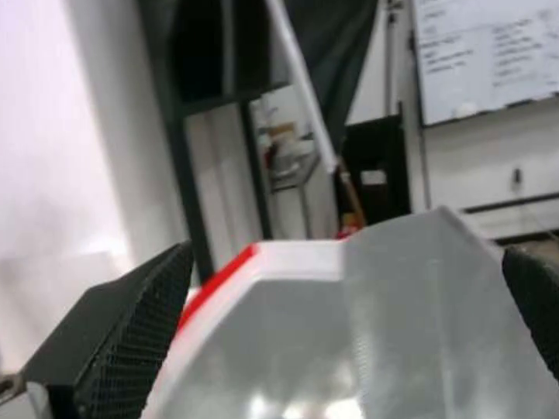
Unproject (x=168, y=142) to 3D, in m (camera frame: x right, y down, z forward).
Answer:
(-0.250, -0.113, 0.896)

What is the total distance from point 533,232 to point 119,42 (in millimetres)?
2661

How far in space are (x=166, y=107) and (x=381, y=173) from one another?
198.4 cm

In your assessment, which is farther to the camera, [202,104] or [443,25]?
[443,25]

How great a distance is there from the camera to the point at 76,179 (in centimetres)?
82.7

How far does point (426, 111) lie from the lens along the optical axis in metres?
2.218

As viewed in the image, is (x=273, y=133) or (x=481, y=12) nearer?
(x=481, y=12)

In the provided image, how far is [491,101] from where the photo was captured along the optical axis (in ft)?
6.948

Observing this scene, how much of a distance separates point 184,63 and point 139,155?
188 millimetres

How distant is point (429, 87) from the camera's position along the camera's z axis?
7.160ft

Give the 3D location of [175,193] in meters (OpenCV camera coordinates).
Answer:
(-0.260, -0.029, 0.990)

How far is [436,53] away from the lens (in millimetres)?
2132

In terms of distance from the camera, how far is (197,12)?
89.1 centimetres

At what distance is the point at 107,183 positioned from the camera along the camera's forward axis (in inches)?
31.92

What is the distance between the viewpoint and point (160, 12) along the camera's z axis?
0.805 meters

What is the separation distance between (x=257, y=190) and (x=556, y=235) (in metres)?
2.233

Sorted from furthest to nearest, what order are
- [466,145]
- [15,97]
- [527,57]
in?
[466,145]
[527,57]
[15,97]

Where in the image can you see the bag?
[374,362]
